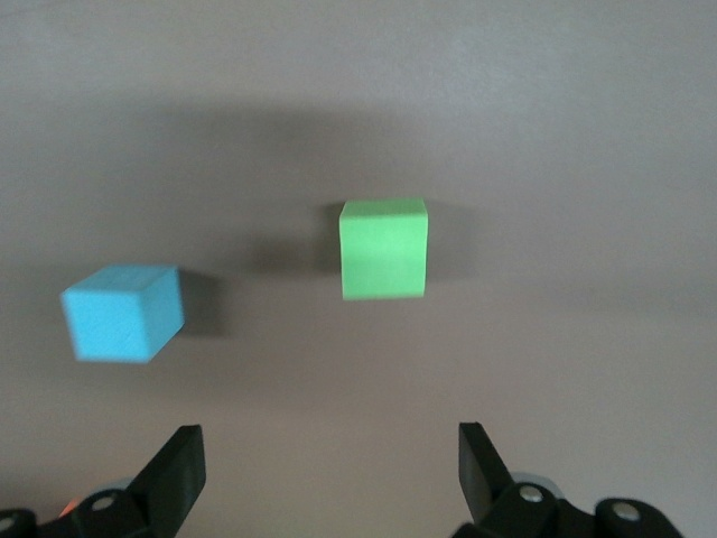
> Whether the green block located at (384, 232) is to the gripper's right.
Yes.
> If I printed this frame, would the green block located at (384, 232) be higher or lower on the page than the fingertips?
Higher.
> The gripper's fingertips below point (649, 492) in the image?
No.
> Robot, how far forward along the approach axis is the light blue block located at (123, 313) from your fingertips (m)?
0.165m.
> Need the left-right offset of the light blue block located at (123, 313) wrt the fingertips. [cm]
Left 16.7cm.
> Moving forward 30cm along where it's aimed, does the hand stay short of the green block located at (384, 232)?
No.
